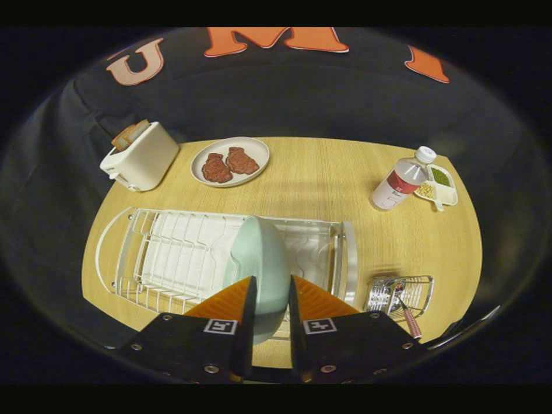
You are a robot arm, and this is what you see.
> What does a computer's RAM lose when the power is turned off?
The data stored in it
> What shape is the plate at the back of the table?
The plate is round.
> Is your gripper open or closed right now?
My gripper is open, with a gap between its two fingers.
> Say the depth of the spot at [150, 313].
approx. 28.1 centimeters
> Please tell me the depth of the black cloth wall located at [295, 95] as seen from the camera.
approx. 38.1 centimeters
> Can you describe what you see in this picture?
A gripper with orange and black fingers reaches toward a pale green dish in a wire rack on a wooden table, with a toaster, a plate of brown food, a bottle and a small wire basket around it.
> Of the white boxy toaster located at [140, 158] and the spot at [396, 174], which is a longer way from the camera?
the white boxy toaster located at [140, 158]
